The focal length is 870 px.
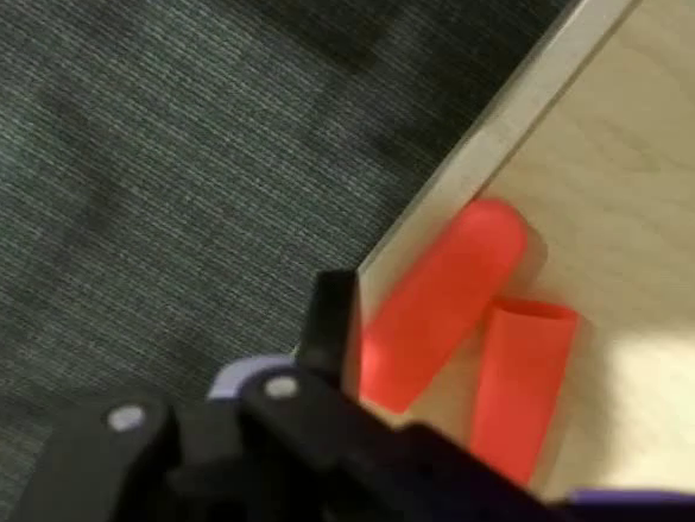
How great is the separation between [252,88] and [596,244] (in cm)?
74.7

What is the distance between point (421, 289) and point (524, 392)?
0.237 ft

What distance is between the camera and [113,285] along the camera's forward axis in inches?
47.44

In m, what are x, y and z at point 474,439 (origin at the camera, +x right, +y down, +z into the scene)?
(0.064, 0.089, 0.435)

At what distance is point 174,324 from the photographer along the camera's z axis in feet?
4.01

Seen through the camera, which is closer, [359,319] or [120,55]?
[359,319]

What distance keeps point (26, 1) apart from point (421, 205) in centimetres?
82.7

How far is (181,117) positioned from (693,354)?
0.81 meters

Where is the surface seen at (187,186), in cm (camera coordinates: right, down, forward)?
(-20.4, -9.7, 114.6)

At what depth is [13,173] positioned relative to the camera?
1.15m

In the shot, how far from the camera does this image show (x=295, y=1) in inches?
41.12

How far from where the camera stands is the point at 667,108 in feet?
1.25

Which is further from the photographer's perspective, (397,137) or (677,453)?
(397,137)

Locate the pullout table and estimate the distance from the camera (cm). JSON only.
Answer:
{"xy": [681, 132], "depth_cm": 38.6}

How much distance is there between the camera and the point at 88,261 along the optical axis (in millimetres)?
1193

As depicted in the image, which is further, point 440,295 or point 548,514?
point 440,295

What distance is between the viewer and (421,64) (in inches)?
41.88

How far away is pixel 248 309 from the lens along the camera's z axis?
121.1 cm
